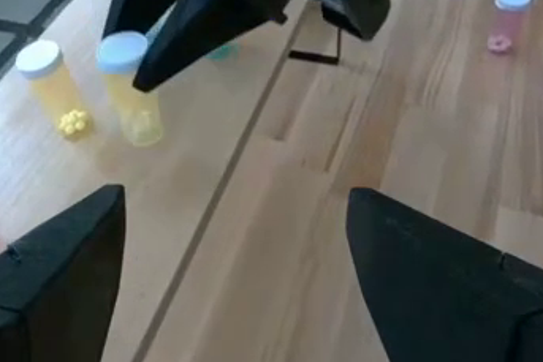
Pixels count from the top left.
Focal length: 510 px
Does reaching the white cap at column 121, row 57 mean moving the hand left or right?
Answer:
Left
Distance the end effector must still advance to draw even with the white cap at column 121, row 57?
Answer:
16.3 centimetres
